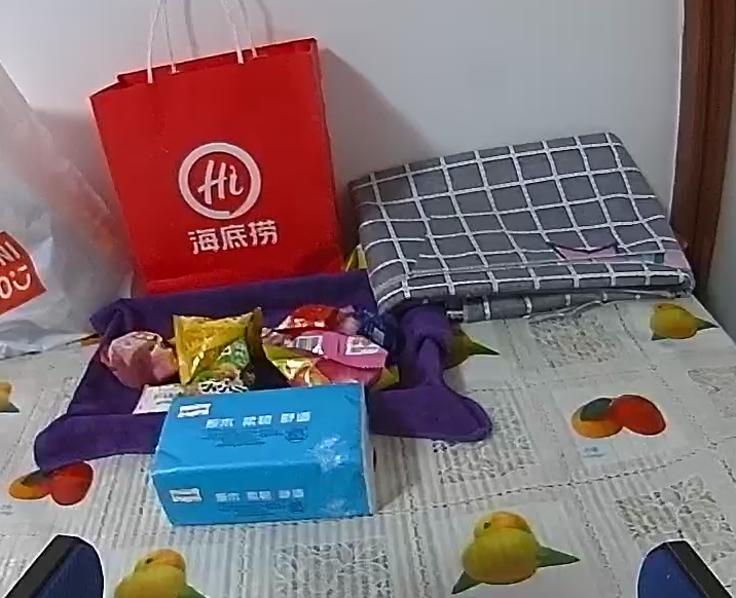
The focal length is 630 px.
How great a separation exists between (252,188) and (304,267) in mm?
108

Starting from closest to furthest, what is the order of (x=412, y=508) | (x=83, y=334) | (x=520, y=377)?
1. (x=412, y=508)
2. (x=520, y=377)
3. (x=83, y=334)

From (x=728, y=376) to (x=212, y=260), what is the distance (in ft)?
1.774

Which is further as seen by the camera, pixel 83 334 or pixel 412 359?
pixel 83 334

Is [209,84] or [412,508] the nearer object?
[412,508]

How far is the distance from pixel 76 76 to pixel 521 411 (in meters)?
0.613

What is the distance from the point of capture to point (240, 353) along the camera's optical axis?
539mm

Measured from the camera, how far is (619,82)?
72.5 cm

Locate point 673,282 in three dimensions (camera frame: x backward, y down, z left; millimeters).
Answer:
(-627, -24, -329)

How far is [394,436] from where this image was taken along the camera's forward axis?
1.664 feet

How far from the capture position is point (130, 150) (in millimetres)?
603

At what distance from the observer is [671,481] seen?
424 mm

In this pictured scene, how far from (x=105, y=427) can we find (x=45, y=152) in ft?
1.026

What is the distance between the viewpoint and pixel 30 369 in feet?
2.129

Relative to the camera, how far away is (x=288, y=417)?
1.471 feet

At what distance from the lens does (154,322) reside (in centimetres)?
67.8

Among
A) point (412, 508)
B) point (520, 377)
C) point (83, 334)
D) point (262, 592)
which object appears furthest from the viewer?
point (83, 334)

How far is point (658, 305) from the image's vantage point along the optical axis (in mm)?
627

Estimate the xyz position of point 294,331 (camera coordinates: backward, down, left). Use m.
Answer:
(-0.576, 0.029, 0.067)

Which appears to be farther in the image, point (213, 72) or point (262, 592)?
point (213, 72)

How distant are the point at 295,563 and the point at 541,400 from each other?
25.0 cm

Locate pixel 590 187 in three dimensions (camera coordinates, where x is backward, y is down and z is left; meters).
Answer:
(-0.716, -0.137, -0.264)

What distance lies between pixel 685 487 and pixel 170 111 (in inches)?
22.35
